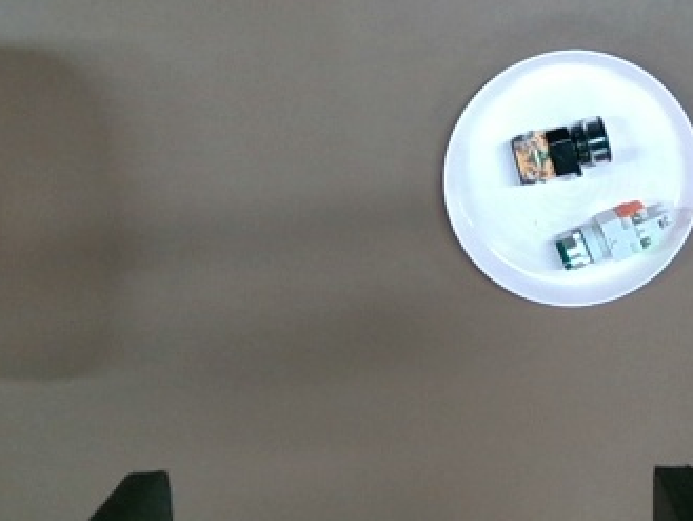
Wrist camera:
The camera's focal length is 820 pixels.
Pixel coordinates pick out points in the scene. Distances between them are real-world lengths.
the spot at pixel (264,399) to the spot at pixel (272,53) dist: 10.4 inches
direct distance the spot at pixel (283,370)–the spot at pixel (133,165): 7.5 inches
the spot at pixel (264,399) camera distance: 26.0 inches
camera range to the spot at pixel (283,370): 25.7 inches
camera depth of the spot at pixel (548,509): 25.3 inches
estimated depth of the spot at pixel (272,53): 23.6 inches
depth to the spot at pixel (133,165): 25.0 inches
